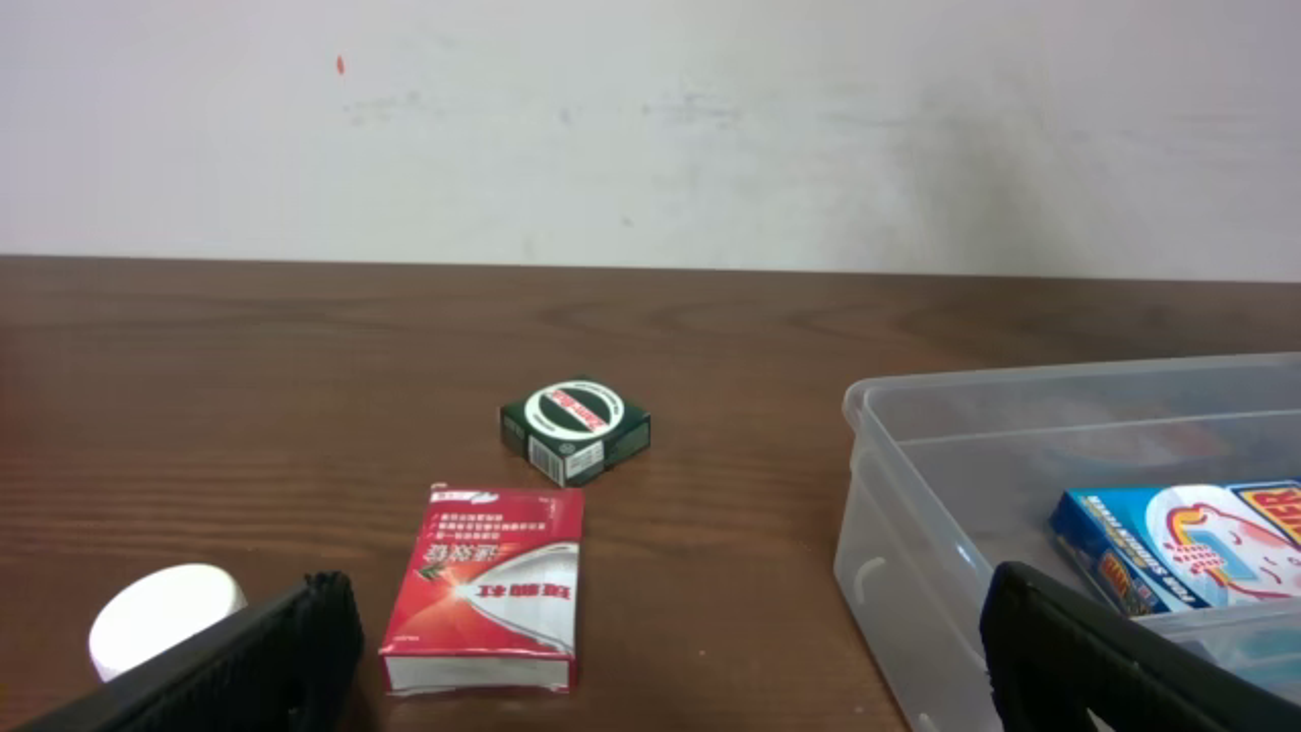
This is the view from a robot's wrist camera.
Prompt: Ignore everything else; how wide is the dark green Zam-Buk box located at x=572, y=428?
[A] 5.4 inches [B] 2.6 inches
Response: [B] 2.6 inches

